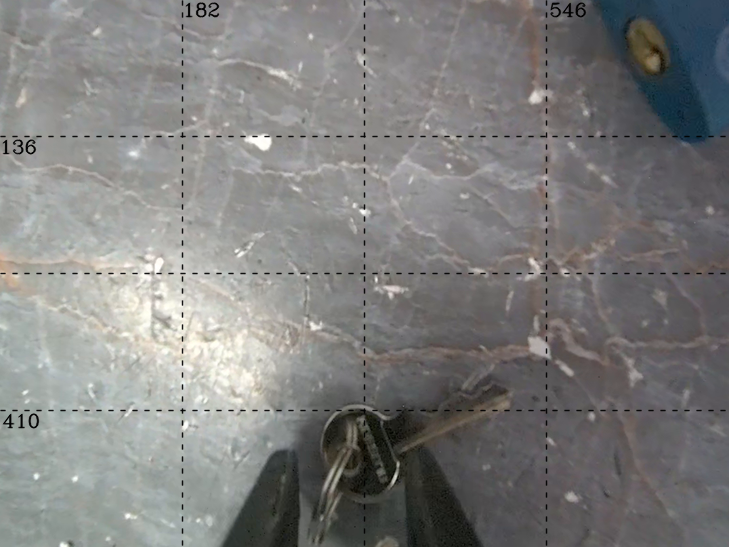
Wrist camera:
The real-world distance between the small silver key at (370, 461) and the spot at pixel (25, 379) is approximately 8.2 cm.
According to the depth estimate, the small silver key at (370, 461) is 10.5 cm from the camera.
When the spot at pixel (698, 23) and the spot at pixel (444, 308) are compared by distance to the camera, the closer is the spot at pixel (698, 23).
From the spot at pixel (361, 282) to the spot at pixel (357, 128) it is 3.1 cm.
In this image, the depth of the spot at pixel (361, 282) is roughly 9.9 cm.
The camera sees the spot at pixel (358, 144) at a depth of 9.4 cm.
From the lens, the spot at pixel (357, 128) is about 9.3 cm away.
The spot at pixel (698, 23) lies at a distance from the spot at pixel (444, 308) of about 6.5 cm.
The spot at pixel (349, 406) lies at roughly 10.3 cm from the camera.
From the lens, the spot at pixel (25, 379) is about 10.8 cm away.
